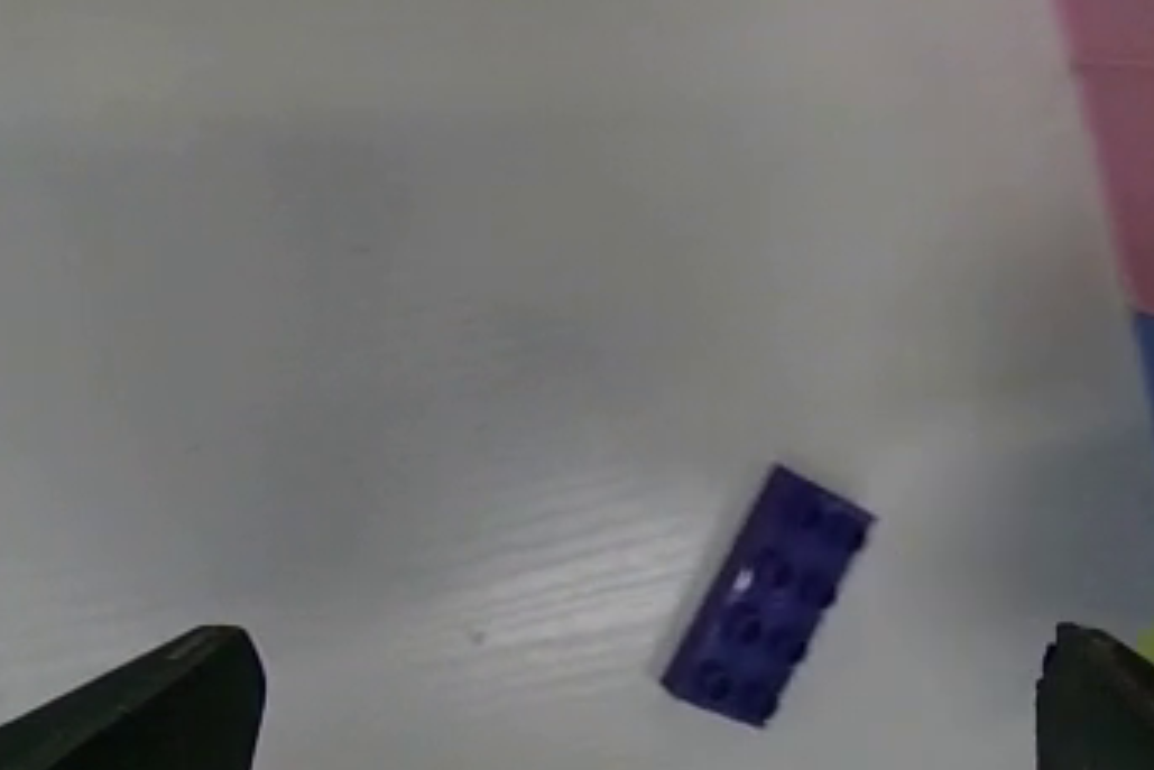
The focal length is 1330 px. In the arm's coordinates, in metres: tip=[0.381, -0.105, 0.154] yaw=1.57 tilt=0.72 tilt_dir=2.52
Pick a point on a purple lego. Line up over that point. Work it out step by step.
Purple lego: pixel (782, 573)
Going straight down, the gripper lands at: (309, 408)
Offset right in the picture ~ 0.112 m
Offset up in the picture ~ -0.052 m
Picture right, in the arm's axes = (cos(yaw), sin(yaw)) = (cos(1.57), sin(1.57)) = (0.001, 1.000)
Picture up, in the arm's axes = (-sin(yaw), cos(yaw)) = (-1.000, 0.001)
Move = offset right * picture right + offset up * picture up = 0.112 * (0.001, 1.000) + (-0.052) * (-1.000, 0.001) = (0.052, 0.112) m
Target = tip + move = (0.381, -0.105) + (0.052, 0.112) = (0.433, 0.007) m
Distance to move = sqrt(0.052**2 + 0.112**2) = 0.123 m
Already lined up (within 0.02 m)? 0.123 >= 0.02, so no
